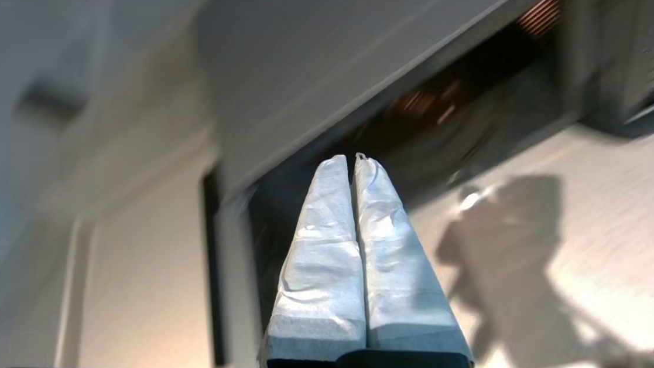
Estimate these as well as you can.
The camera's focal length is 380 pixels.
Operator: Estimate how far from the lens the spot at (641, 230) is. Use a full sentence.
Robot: From where the picture was taken, the spot at (641, 230) is about 42 centimetres away.
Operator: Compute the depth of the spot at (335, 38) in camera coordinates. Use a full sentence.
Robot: The depth of the spot at (335, 38) is 37 centimetres.
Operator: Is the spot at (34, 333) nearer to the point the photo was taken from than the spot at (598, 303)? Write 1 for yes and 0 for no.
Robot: 0
